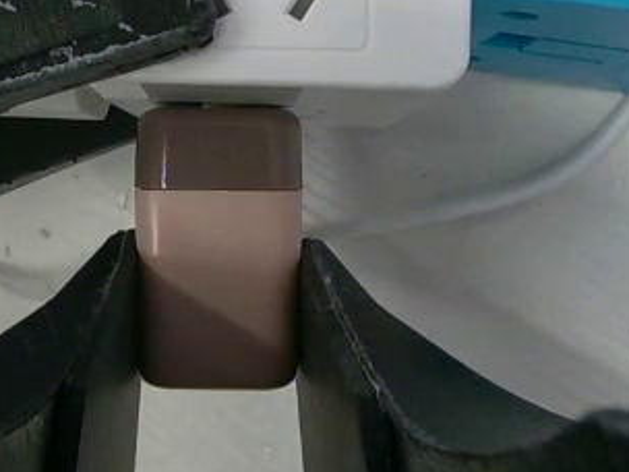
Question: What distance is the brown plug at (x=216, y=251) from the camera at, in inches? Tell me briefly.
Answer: The distance between the lens and the brown plug at (x=216, y=251) is 5.0 inches.

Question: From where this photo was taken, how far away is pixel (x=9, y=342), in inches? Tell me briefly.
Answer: Measured from the camera, pixel (x=9, y=342) is 3.6 inches away.

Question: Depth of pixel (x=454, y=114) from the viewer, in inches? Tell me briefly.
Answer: The distance from the camera to pixel (x=454, y=114) is 7.6 inches.

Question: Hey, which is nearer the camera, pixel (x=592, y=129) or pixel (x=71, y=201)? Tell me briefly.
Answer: Comparing pixel (x=592, y=129) and pixel (x=71, y=201), the smaller distance from the camera belongs to pixel (x=592, y=129).

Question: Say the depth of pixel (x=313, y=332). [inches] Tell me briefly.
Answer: The distance from the camera to pixel (x=313, y=332) is 4.4 inches.

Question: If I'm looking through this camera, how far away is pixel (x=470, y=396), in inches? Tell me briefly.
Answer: The range from the camera to pixel (x=470, y=396) is 3.2 inches.

